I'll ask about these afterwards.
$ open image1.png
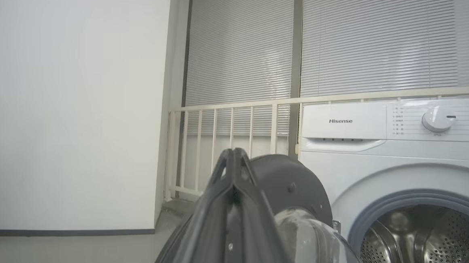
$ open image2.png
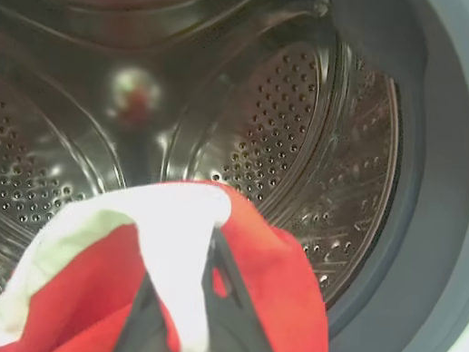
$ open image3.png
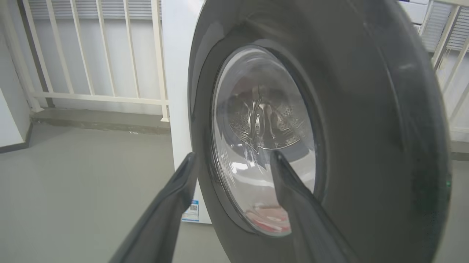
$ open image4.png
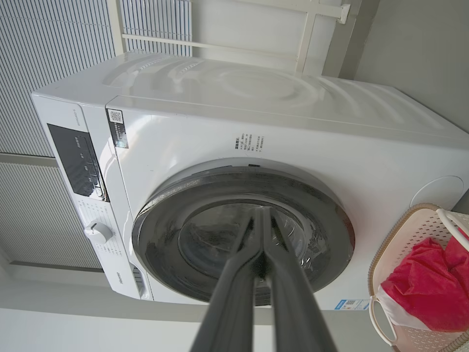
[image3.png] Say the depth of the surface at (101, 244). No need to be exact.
608 millimetres
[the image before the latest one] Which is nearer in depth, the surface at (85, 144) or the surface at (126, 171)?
The surface at (126, 171)
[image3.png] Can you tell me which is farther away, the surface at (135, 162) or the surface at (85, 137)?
The surface at (85, 137)
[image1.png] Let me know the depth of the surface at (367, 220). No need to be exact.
483 millimetres
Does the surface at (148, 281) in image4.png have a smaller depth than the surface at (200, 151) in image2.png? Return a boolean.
False
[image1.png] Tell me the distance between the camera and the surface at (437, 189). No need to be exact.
419 millimetres
